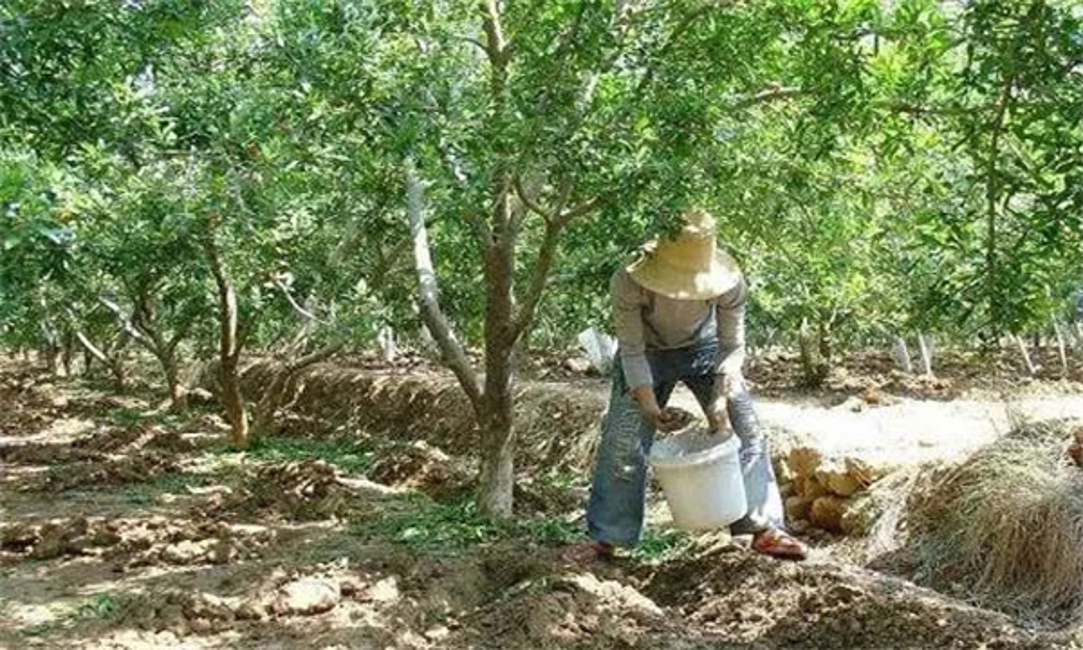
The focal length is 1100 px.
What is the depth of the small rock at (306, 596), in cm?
419.9
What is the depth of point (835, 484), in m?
5.645
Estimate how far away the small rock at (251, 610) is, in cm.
409.4
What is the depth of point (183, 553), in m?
5.377
